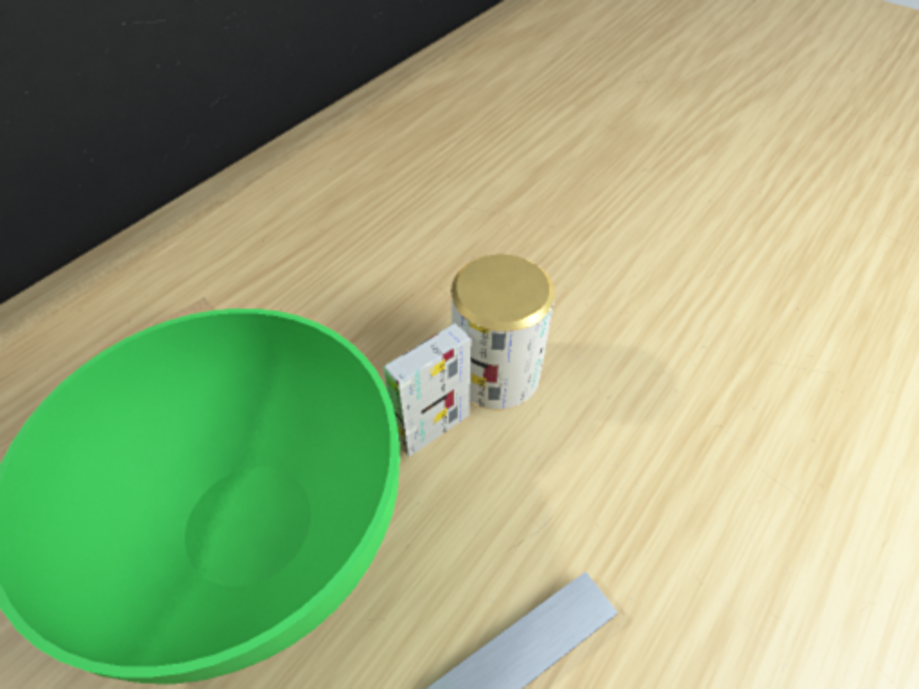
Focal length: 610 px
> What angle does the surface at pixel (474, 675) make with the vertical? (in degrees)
90 degrees
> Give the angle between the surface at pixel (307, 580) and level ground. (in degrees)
36 degrees
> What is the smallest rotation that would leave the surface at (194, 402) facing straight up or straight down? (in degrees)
51 degrees
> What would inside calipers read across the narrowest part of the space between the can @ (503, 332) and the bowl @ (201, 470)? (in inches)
2.9 inches
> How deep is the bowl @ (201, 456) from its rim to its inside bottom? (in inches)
4.0 inches
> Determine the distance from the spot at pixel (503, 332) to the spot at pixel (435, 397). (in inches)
2.7 inches
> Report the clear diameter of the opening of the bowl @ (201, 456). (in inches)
8.7 inches
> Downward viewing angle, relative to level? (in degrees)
52 degrees
